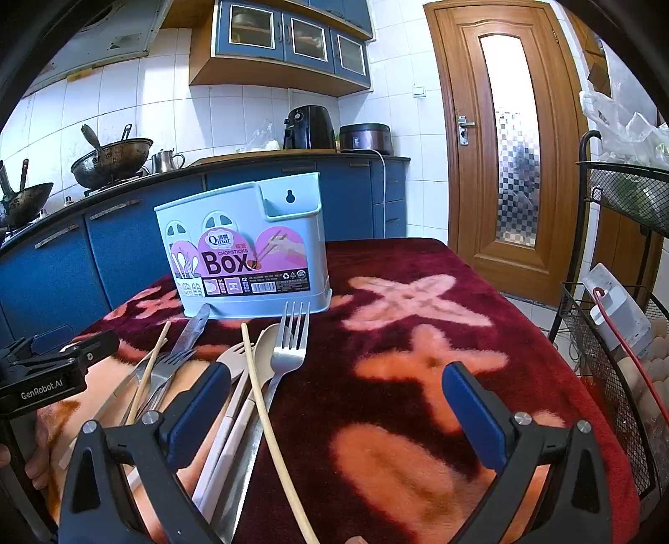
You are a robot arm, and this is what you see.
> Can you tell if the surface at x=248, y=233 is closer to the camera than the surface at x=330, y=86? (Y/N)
Y
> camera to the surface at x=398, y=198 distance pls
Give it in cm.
144.5
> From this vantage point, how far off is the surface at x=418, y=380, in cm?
15.2
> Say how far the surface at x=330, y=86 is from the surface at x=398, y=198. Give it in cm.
87.1
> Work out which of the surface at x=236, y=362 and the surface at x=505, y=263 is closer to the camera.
surface at x=236, y=362
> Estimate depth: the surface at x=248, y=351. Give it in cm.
17.3
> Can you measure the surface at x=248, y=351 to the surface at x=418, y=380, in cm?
11.8
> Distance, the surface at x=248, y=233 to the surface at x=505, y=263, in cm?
146.7
